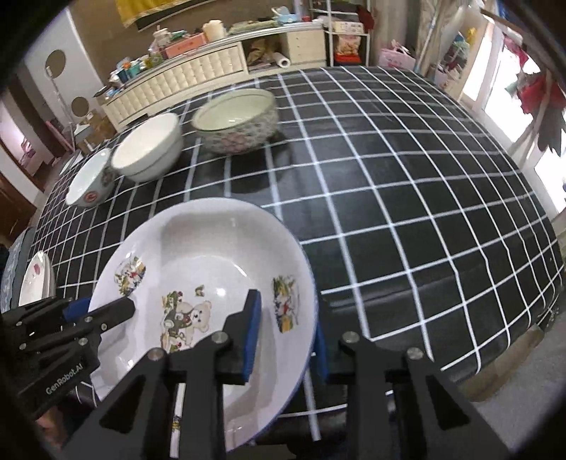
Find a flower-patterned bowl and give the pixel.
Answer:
(237, 120)

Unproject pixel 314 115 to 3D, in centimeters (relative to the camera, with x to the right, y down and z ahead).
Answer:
(4.5, -17.9, 27.3)

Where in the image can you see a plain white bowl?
(149, 149)

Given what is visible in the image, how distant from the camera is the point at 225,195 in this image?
0.22 meters

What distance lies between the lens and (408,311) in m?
0.15

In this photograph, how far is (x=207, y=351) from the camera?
0.221ft

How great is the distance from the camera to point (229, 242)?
151 mm

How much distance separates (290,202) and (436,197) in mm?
160

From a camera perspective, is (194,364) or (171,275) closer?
(194,364)

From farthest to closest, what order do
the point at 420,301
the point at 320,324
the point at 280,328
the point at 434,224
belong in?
1. the point at 434,224
2. the point at 420,301
3. the point at 280,328
4. the point at 320,324

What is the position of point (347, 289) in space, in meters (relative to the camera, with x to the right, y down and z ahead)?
(0.051, 0.039, 0.163)

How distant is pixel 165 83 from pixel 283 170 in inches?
60.89

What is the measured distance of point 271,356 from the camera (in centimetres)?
10.6

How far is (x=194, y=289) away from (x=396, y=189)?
20.9 cm

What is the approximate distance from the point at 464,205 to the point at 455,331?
141 millimetres

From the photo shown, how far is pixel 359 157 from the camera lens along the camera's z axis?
22.4 centimetres

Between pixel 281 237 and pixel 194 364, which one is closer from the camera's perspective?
pixel 194 364

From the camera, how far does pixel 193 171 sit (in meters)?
0.25

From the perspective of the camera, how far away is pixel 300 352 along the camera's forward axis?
88 mm

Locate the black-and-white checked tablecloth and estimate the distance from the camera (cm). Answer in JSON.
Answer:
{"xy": [407, 198], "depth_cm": 19.3}
